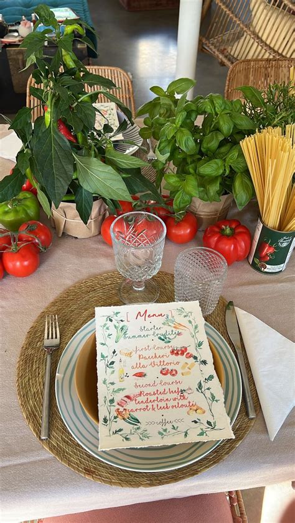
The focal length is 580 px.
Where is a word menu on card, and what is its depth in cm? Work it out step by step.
Location: (156, 377)
Opposite edges: (134, 305), (177, 443)
Span in the image = sqrt((177 - 134)^2 + (443 - 305)^2) = 145 px
Physical span ≈ 21.2 cm
Distance = focal length * physical span / span in the image = 580 * 21.2 / 145 = 84.8 cm
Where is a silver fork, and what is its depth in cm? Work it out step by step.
Location: (48, 349)
Opposite edges: (43, 438), (52, 314)
Span in the image = sqrt((52 - 43)^2 + (438 - 314)^2) = 124 px
Physical span ≈ 19.6 cm
Distance = focal length * physical span / span in the image = 580 * 19.6 / 124 = 91.7 cm
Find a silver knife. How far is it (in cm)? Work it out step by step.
Location: (240, 357)
Opposite edges: (229, 301), (252, 418)
Span in the image = sqrt((252 - 229)^2 + (418 - 301)^2) = 119 px
Physical span ≈ 19.3 cm
Distance = focal length * physical span / span in the image = 580 * 19.3 / 119 = 94.1 cm
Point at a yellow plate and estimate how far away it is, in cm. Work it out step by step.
Location: (91, 376)
Opposite edges: (74, 379), (220, 361)
Span in the image = sqrt((220 - 74)^2 + (379 - 361)^2) = 147 px
Physical span ≈ 21.8 cm
Distance = focal length * physical span / span in the image = 580 * 21.8 / 147 = 86.0 cm
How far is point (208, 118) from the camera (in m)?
0.977
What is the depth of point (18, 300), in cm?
99.2
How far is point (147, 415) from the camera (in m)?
0.804
